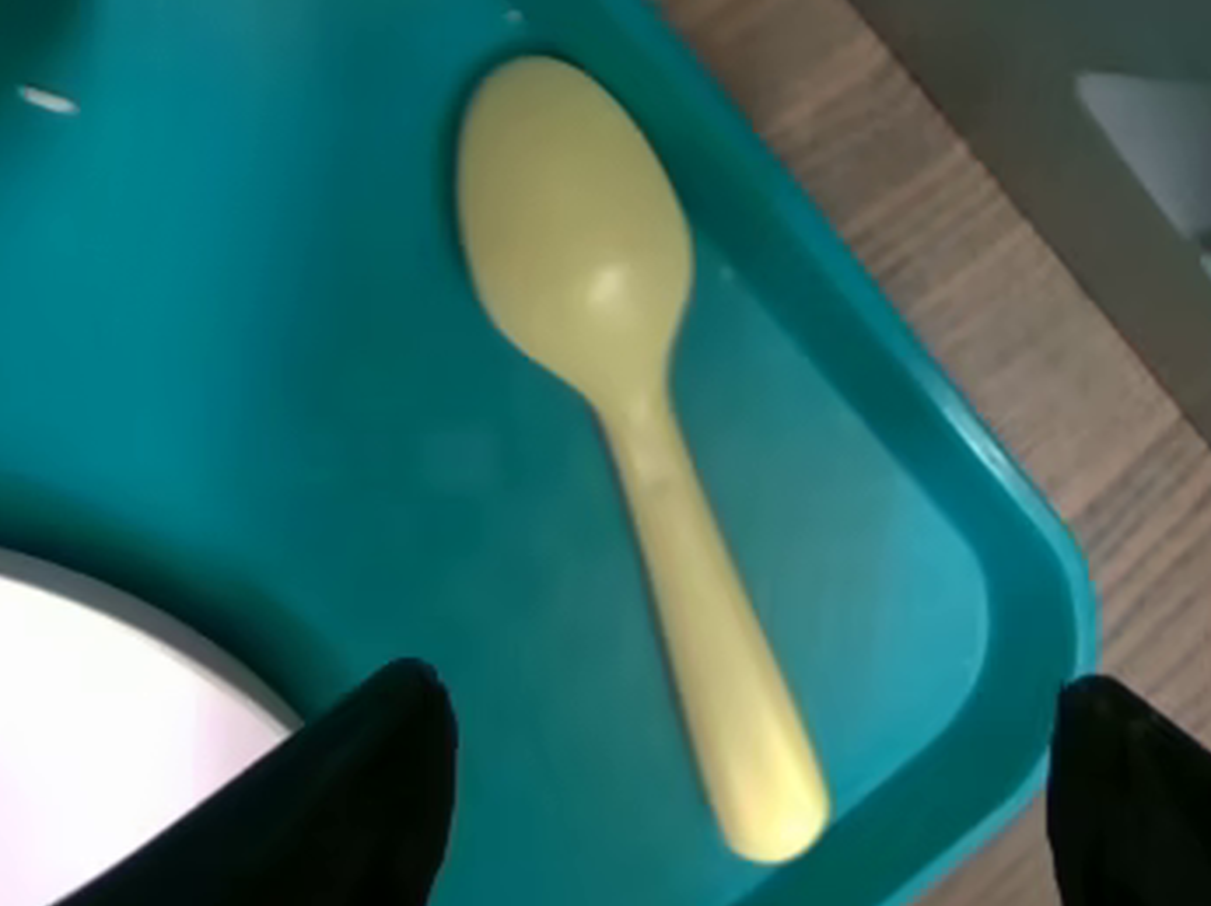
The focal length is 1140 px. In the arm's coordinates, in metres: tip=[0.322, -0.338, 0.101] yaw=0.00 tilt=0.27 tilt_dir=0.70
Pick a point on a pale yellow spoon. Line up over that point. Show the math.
Pale yellow spoon: at (568, 215)
Spot straight below the gripper: (633, 365)
Gap right in the image ≈ -0.010 m
Gap up in the image ≈ 0.025 m
Image right, in the arm's axes = (cos(yaw), sin(yaw)) = (cos(0.00), sin(0.00)) = (1.000, 0.000)
Image up, in the arm's axes = (-sin(yaw), cos(yaw)) = (0.000, 1.000)
Move = gap right · image right + gap up · image up = -0.010 · (1.000, 0.000) + 0.025 · (0.000, 1.000) = (-0.010, 0.025) m
Target = tip + move = (0.322, -0.338) + (-0.010, 0.025) = (0.312, -0.313) m
Distance to move = √((-0.010)² + 0.025²) = 0.027 m
Already lined up (within 0.02 m)? 0.027 ≥ 0.02, so no
